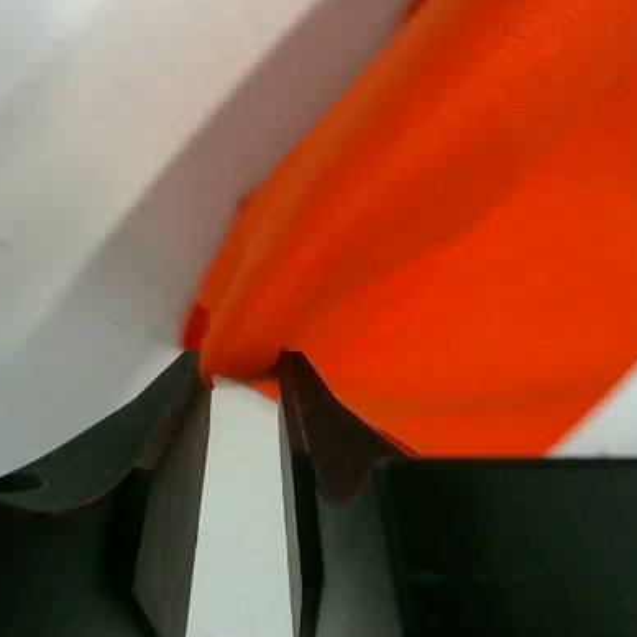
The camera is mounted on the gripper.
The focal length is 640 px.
Would the red cloth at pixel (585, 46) remain out ahead of the end effector after it moves 6 cm forward? no
Operator question: is the red cloth to the gripper's left in this view? no
